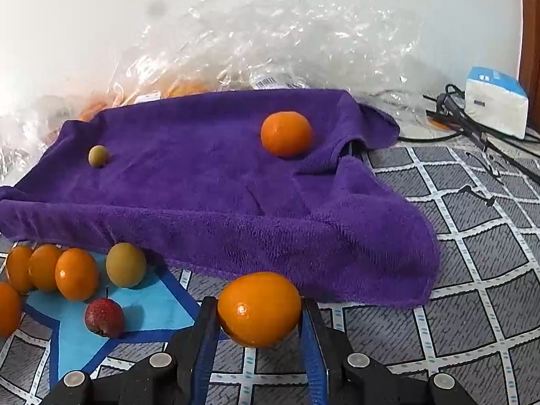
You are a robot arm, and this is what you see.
Operator: Confirm or deny: the smaller orange is wider than 0.042 m.
1) No 2) Yes
Robot: 1
Operator: What's the mandarin's width?
1) 0.061 m 2) 0.042 m 3) 0.089 m 4) 0.029 m
Robot: 2
Operator: Is the small greenish fruit at pixel (97, 155) or the yellow-green fruit at pixel (125, 264) the nearer one?
1) the yellow-green fruit 2) the small greenish fruit
Robot: 1
Operator: The mandarin and the smaller orange: which one is nearer to the camera?
1) the mandarin 2) the smaller orange
Robot: 2
Operator: Which is farther away in this picture, the small red fruit at pixel (104, 317) or the purple towel?
1) the small red fruit 2) the purple towel
Robot: 2
